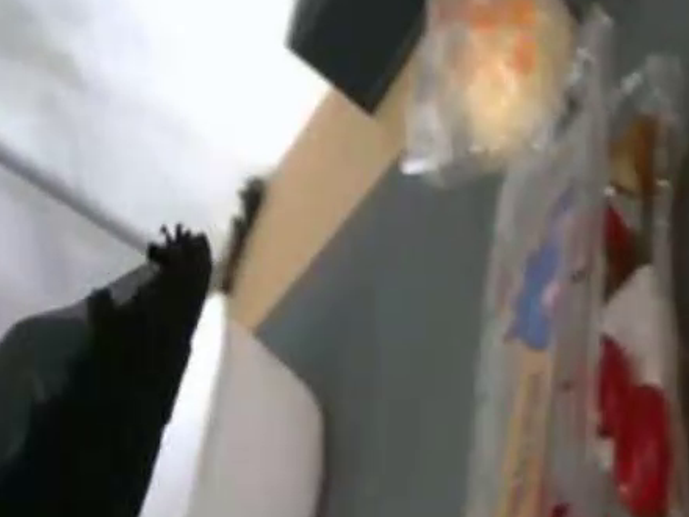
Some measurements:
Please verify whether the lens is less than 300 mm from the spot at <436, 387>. no
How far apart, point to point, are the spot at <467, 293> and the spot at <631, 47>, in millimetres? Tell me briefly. roughly 136 mm
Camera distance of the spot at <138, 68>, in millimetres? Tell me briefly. I'd say 1020 mm.
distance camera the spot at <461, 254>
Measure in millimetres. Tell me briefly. Roughly 453 mm.
